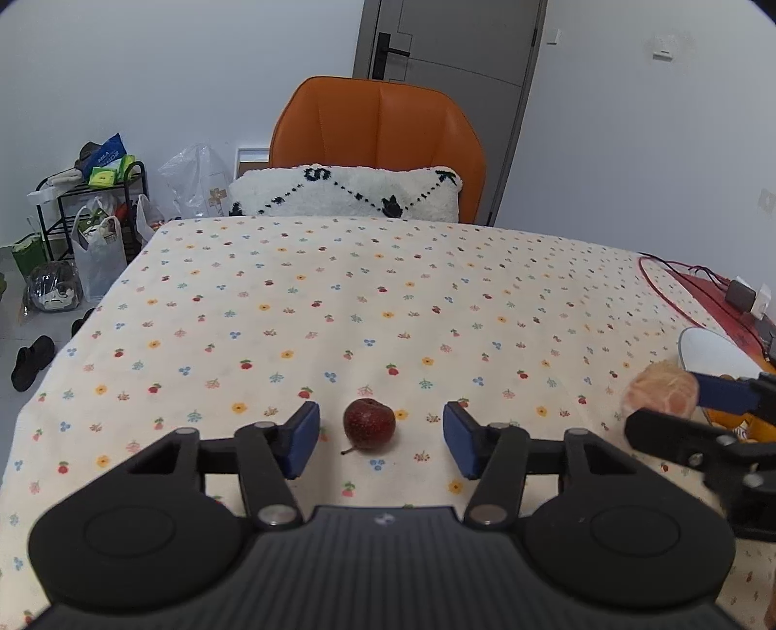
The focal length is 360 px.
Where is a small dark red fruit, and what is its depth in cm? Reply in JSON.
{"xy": [369, 424], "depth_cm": 16.0}
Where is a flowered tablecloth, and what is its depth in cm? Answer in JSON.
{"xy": [369, 301], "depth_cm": 26.9}
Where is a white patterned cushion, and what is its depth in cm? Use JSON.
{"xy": [345, 192], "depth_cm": 64.5}
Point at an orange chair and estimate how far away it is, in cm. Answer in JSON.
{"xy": [379, 141], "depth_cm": 76.1}
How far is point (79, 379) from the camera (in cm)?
16.2
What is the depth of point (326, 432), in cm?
17.4
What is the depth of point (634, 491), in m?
0.05
